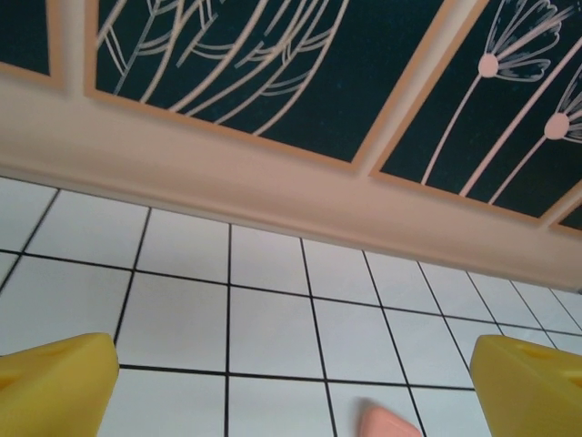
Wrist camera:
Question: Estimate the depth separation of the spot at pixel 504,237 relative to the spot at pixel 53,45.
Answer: Roughly 25.4 cm farther from the camera.

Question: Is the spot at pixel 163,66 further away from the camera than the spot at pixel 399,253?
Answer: No.

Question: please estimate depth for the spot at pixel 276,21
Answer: That's 35.0 cm.

